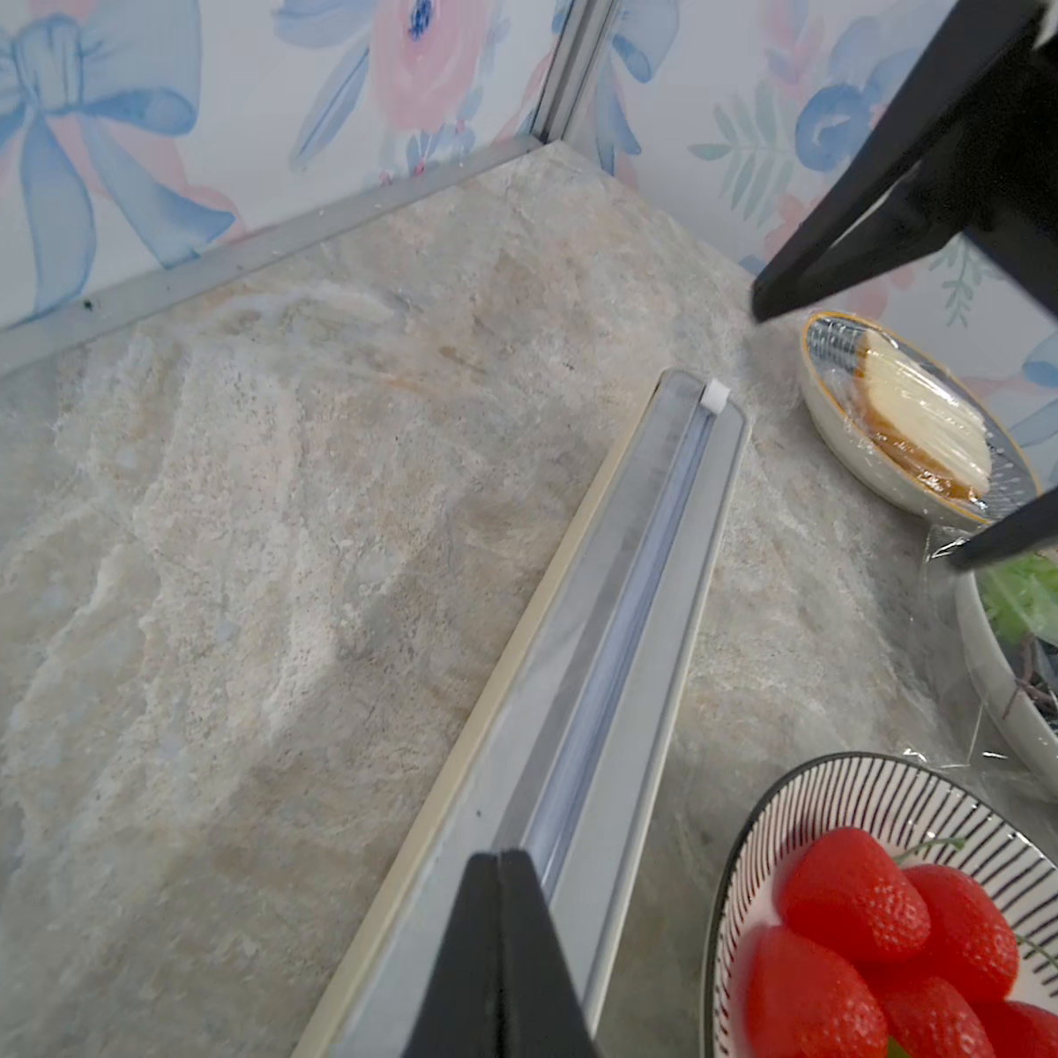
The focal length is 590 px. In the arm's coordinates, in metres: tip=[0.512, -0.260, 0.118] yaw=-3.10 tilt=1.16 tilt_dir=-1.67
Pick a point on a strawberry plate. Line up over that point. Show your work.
Strawberry plate: at (868, 791)
Where the gripper would land: (435, 916)
Gap right in the picture: about 0.175 m
Gap up in the picture: about 0.049 m
Picture right, in the arm's axes = (cos(yaw), sin(yaw)) = (cos(-3.10), sin(-3.10)) = (-0.999, -0.042)
Picture up, in the arm's axes = (-sin(yaw), cos(yaw)) = (0.042, -0.999)
Move = gap right * picture right + gap up * picture up = 0.175 * (-0.999, -0.042) + 0.049 * (0.042, -0.999) = (-0.173, -0.056) m
Target = tip + move = (0.512, -0.260) + (-0.173, -0.056) = (0.339, -0.316) m
Length of the move = sqrt((-0.173)^2 + (-0.056)^2) = 0.182 m
Lined up before moving (within 0.02 m)? 0.182 >= 0.02, so no
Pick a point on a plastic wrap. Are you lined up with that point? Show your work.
Plastic wrap: at (909, 431)
Where the gripper would land: (435, 916)
Gap right in the picture: about 0.310 m
Gap up in the picture: about 0.274 m
Picture right, in the arm's axes = (cos(yaw), sin(yaw)) = (cos(-3.10), sin(-3.10)) = (-0.999, -0.042)
Picture up, in the arm's axes = (-sin(yaw), cos(yaw)) = (0.042, -0.999)
Move = gap right * picture right + gap up * picture up = 0.310 * (-0.999, -0.042) + 0.274 * (0.042, -0.999) = (-0.298, -0.287) m
Target = tip + move = (0.512, -0.260) + (-0.298, -0.287) = (0.214, -0.547) m
Length of the move = sqrt((-0.298)^2 + (-0.287)^2) = 0.414 m
Lined up (within 0.02 m)? 0.414 >= 0.02, so no
